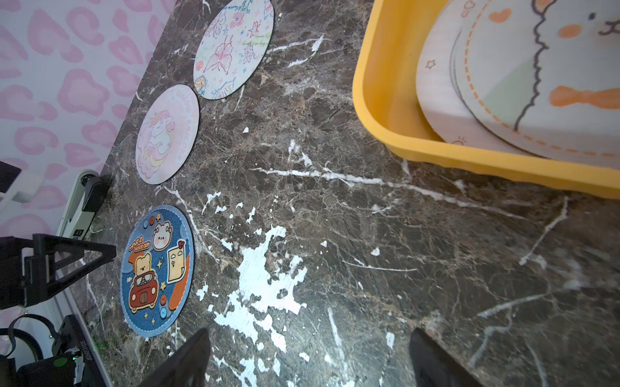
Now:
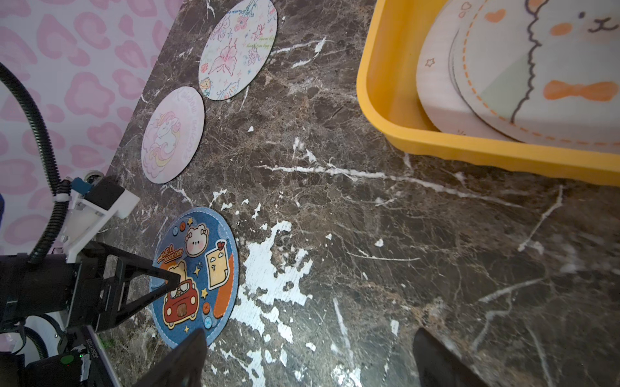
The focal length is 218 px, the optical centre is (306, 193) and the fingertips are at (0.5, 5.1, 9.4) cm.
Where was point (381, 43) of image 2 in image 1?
[379, 44]
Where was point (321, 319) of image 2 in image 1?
[315, 328]
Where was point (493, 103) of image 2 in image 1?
[496, 109]
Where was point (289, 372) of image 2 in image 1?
[282, 381]
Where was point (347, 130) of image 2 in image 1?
[344, 133]
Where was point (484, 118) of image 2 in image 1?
[487, 125]
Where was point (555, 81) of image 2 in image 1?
[563, 87]
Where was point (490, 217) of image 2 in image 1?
[491, 228]
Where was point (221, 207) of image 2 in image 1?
[215, 210]
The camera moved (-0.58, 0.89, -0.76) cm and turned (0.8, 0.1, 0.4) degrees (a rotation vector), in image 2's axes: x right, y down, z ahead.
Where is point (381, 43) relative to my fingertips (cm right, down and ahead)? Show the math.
In image 1: (379, 44)
Lens distortion: small
Without the rotation = (379, 44) rotated by (-0.8, -0.1, -0.4) degrees = (377, 48)
Disparity in y = 48 - 43 = 5 px, too small to triangulate
Depth by eye ≈ 18.4 cm
Right of the camera ≈ 6.3 cm
Down from the camera ≈ -11.9 cm
Offset = (right, down, depth) - fingertips = (6.3, -11.9, 18.4) - (0.5, 5.1, 9.4) = (5.8, -17.0, 9.0) cm
Between the fingers? no
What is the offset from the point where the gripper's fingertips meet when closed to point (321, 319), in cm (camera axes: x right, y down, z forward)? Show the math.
In image 1: (315, 328)
Lens distortion: small
Without the rotation = (315, 328) rotated by (-0.8, -0.1, -0.4) degrees = (316, 332)
Disparity in y = 332 - 319 = 13 px
Pixels from centre = 332 - 193 = 139 px
Depth = (focal length × move down - pixels from centre × move ahead) / disparity = (218 × 0.89 - 139 × (-0.76)) / 13 = (194.02 - (-105.64)) / 13 = 299.66 / 13 = 23.1 cm
Right of the camera ≈ 1.5 cm
Down from the camera ≈ 12.4 cm
Offset = (right, down, depth) - fingertips = (1.5, 12.4, 23.1) - (0.5, 5.1, 9.4) = (1.0, 7.3, 13.7) cm
Between the fingers? no
